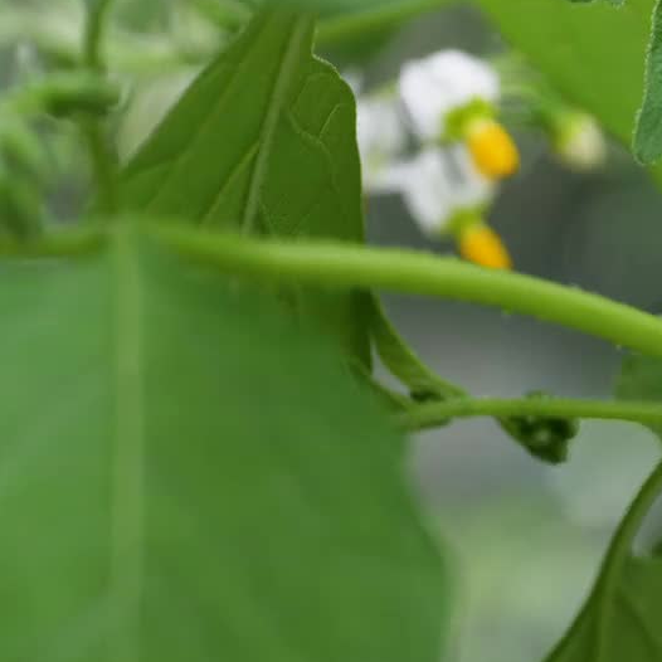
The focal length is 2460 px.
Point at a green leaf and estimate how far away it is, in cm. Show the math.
Pixel: (261, 151)
Opposite edges: (219, 56), (358, 355)
Span in pixels = √((358 − 219)² + (355 − 56)²) = 330 px
Actual span ≈ 2.0 cm
Distance from the camera = focal length × actual span ÷ span in pixels = 2460 × 2.0 ÷ 330 = 14.9 cm
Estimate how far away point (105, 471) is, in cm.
11.5
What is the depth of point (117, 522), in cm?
11.4
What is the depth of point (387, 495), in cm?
11.7
